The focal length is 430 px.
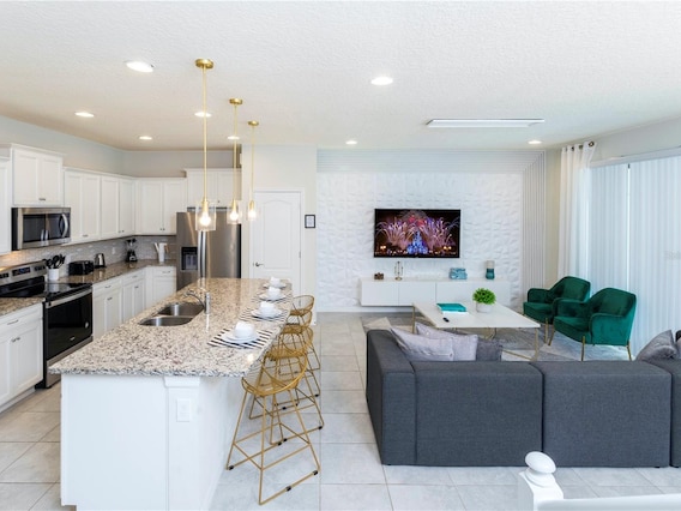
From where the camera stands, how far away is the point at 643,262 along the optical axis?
5088mm

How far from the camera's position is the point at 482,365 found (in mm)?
2944

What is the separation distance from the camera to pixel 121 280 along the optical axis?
220 inches

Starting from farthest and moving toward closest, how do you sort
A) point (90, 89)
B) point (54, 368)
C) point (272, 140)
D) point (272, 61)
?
point (272, 140), point (90, 89), point (272, 61), point (54, 368)

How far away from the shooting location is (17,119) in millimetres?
4463

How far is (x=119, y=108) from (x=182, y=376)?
307 centimetres

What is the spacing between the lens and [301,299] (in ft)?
16.9

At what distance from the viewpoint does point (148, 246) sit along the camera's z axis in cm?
702

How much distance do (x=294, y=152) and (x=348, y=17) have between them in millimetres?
4221

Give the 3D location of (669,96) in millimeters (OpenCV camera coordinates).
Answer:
(2808, -1358, 3830)

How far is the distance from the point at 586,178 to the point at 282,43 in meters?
4.99

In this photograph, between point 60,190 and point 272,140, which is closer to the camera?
point 60,190

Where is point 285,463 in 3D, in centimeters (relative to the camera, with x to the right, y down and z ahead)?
(-36, 138, 287)

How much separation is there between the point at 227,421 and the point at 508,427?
6.10ft

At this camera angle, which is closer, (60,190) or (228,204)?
(60,190)

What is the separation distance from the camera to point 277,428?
3349mm

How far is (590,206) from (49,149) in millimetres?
6891

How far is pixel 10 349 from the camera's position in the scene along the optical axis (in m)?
3.46

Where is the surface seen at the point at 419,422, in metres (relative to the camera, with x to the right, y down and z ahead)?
(0.51, 1.09, 2.87)

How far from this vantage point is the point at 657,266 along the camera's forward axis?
16.1ft

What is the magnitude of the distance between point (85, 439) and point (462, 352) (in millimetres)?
2371

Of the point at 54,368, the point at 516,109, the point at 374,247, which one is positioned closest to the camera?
the point at 54,368

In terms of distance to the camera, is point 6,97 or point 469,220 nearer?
point 6,97
